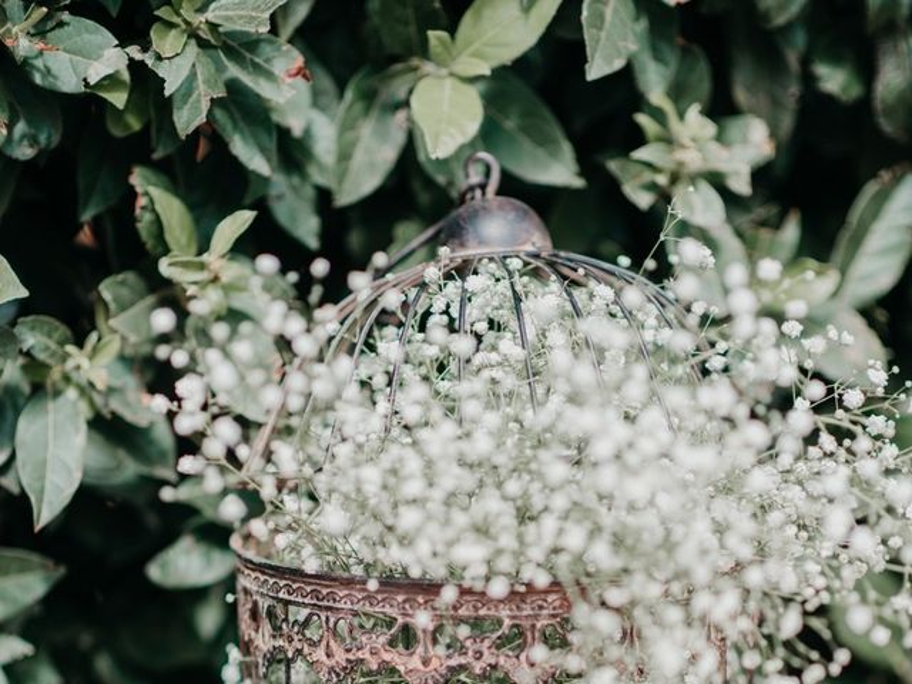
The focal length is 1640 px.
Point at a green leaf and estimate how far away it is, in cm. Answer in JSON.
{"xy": [50, 452], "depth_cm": 72.9}
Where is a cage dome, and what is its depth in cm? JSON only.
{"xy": [506, 315], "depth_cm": 66.3}
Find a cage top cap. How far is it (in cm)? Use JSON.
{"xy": [490, 215], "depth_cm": 70.3}
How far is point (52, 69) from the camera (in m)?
0.696
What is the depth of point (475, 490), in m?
0.607
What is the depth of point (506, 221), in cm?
70.3
